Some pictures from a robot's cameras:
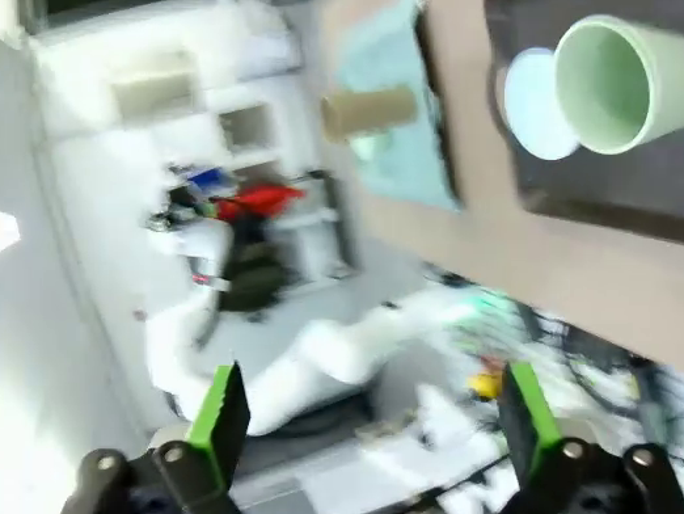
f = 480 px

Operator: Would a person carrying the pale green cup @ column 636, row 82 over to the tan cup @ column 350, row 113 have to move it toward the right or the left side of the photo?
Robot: Left.
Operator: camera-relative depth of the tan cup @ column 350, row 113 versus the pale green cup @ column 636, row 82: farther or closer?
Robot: Farther.
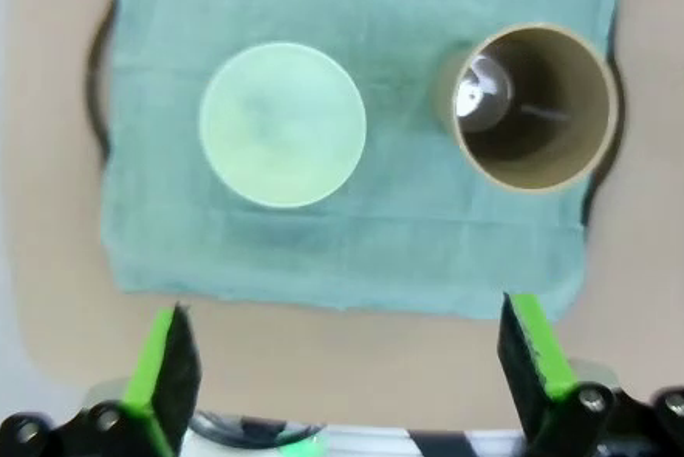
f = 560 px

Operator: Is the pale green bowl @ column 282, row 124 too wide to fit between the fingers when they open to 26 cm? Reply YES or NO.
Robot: NO.
